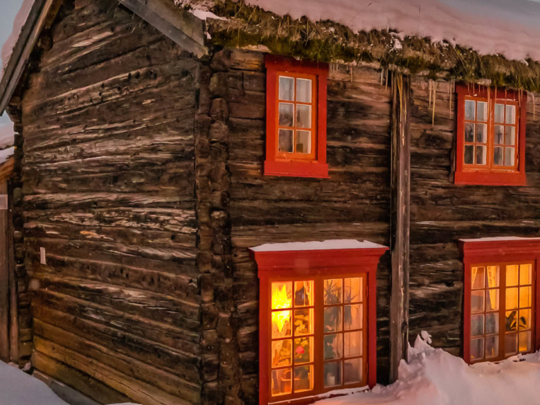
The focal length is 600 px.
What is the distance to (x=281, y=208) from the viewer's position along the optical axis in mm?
7243

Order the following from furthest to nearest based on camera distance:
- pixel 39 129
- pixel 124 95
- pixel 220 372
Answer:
pixel 39 129, pixel 124 95, pixel 220 372

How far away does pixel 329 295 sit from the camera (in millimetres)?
7534

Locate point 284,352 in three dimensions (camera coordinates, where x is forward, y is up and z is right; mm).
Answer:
(7304, -1790, 186)

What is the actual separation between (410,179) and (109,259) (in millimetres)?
4340

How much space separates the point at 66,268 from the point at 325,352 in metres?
4.57

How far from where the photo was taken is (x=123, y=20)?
26.7ft

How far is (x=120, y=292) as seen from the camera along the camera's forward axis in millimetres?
8433

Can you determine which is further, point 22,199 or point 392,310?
point 22,199

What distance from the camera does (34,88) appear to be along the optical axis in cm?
1071

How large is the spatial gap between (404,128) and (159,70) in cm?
325

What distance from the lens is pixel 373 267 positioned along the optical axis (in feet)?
25.2

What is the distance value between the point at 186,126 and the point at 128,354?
336cm

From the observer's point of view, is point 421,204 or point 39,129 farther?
point 39,129

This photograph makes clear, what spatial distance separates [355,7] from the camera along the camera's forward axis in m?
7.36

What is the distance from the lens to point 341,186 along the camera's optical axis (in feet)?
24.9

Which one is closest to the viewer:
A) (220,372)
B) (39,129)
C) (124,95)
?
(220,372)

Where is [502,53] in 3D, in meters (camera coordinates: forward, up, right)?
(8.35, 2.12, 3.31)

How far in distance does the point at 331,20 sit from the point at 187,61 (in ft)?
5.83

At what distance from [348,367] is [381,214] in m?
2.00

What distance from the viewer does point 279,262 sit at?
7.10m

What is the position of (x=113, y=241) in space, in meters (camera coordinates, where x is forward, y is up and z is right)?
(8.56, -0.54, -2.17)

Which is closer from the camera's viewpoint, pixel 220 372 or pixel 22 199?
pixel 220 372
